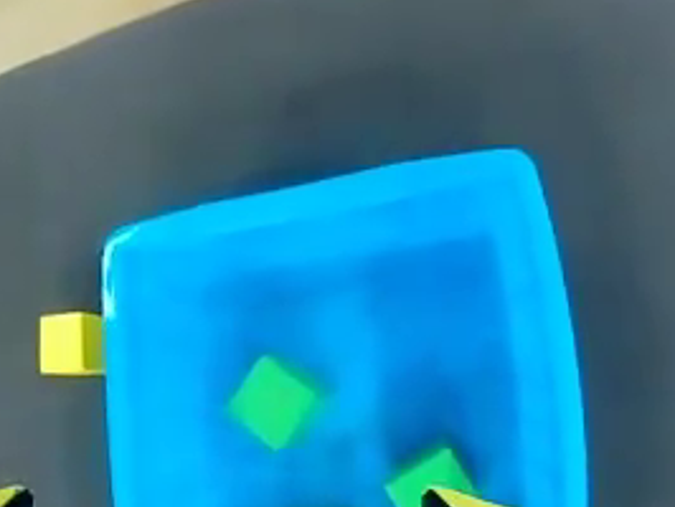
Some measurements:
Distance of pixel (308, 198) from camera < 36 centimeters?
Yes.

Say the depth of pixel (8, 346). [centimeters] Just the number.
29.2

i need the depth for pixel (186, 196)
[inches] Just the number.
11.2

